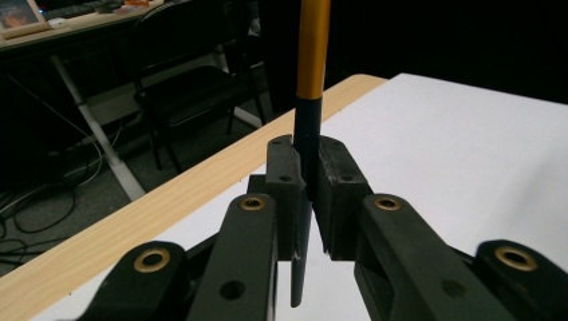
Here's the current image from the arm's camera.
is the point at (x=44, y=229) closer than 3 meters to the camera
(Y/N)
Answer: Y
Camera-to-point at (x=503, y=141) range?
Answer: roughly 0.366 meters
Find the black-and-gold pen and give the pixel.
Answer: (x=312, y=60)
